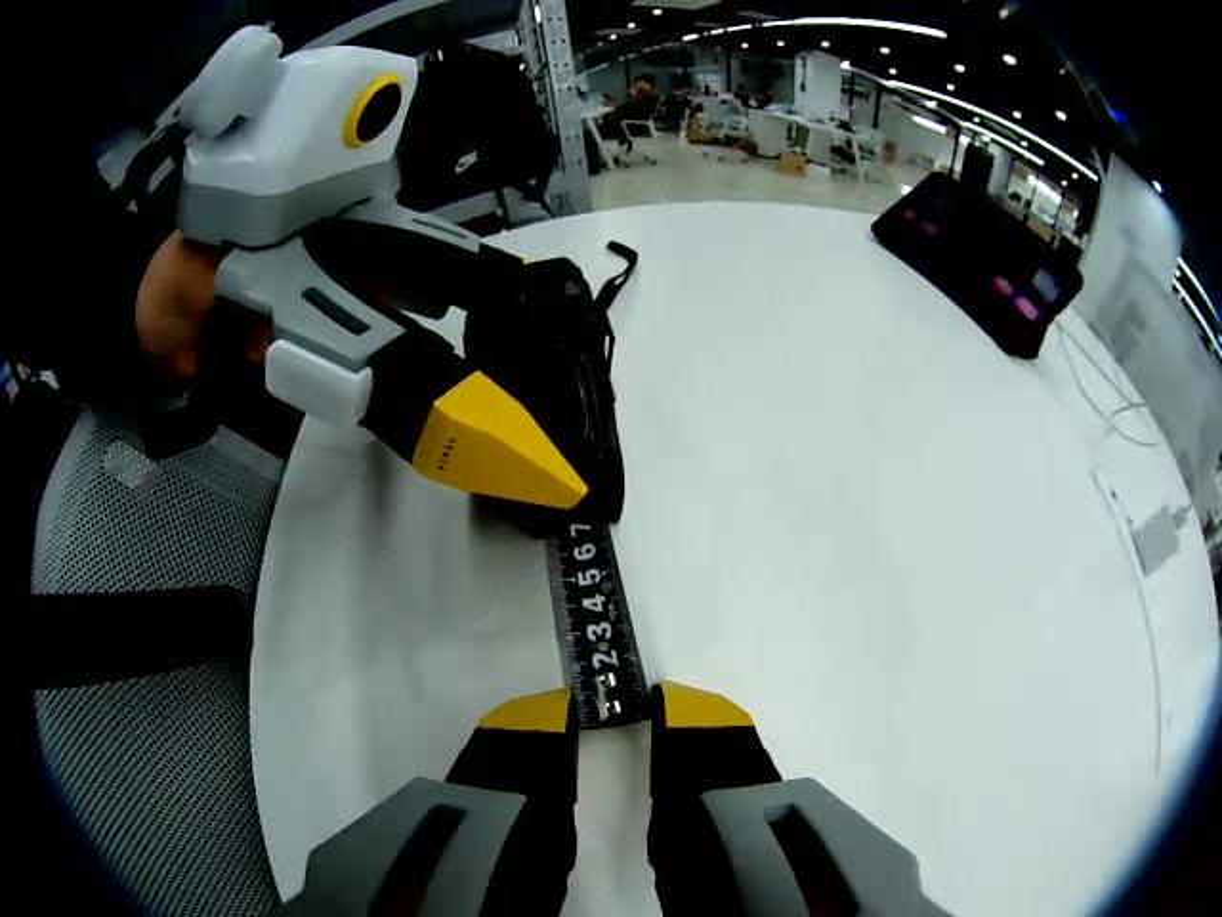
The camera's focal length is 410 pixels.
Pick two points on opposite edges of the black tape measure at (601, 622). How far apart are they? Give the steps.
Physical span ≈ 2.4 cm
Edges: (557, 634), (628, 616)
Span in pixels = sqrt((628 - 557)^2 + (634 - 616)^2) = 73 px
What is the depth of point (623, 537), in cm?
16.3
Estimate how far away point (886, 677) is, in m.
0.12
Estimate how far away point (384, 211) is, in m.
0.13
